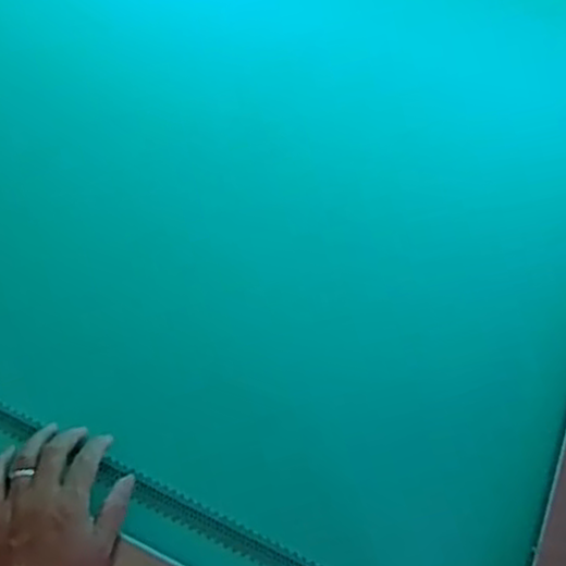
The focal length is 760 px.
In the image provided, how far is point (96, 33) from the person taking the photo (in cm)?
125.4

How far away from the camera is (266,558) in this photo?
0.661 metres

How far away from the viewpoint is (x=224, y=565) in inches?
25.66

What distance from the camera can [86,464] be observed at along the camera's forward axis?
0.642 m

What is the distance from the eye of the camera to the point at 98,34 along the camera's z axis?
1256 millimetres
